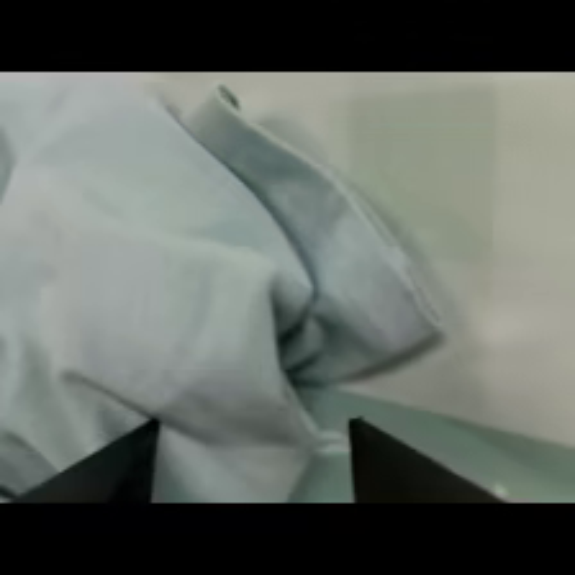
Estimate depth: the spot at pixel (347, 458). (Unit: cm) 19 cm
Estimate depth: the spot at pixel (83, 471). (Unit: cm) 15 cm
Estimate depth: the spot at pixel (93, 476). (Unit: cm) 14 cm
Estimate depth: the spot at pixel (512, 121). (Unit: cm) 14 cm
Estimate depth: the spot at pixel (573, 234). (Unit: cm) 13 cm
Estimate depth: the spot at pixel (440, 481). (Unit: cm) 14 cm
